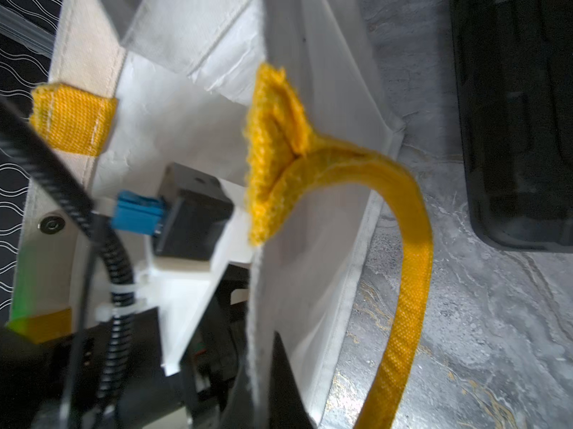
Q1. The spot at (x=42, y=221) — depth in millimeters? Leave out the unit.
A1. 152

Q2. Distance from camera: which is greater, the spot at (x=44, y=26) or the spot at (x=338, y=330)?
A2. spot at (x=44, y=26)

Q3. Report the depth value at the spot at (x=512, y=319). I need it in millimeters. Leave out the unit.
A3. 217

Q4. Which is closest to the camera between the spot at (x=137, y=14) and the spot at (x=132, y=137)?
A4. spot at (x=137, y=14)

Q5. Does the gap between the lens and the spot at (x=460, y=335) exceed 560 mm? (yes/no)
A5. no

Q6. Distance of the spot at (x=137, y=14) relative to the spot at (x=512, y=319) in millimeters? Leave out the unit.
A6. 321

